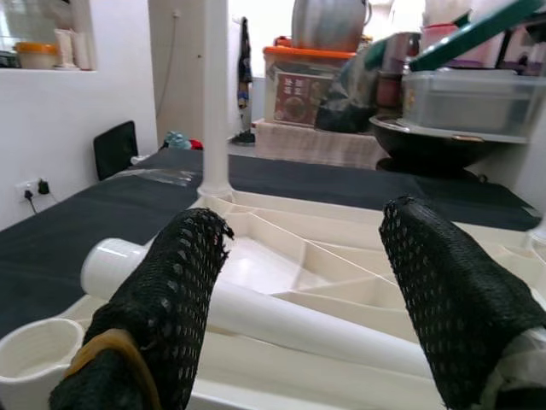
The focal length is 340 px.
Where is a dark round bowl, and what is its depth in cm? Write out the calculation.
Pixel: (455, 160)
Edges: (374, 135), (479, 160)
Size in pixels = √((479 - 374)² + (160 - 135)²) = 108 px
Real size ≈ 26.0 cm
Depth = focal length · real size / size in pixels = 340 · 26.0 / 108 = 81.9 cm
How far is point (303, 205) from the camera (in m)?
0.453
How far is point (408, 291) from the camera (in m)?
0.084
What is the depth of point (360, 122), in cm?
113.8
